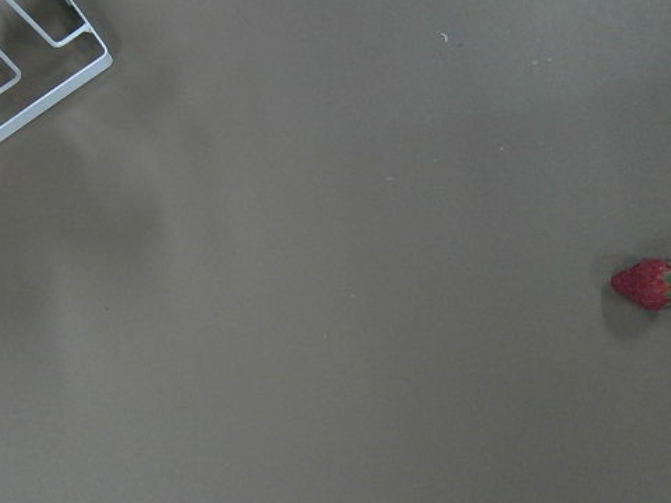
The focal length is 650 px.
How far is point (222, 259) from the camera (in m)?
0.417
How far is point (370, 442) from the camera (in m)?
0.391
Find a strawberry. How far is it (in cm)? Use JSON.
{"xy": [652, 283], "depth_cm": 37.1}
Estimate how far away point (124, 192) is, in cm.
43.0
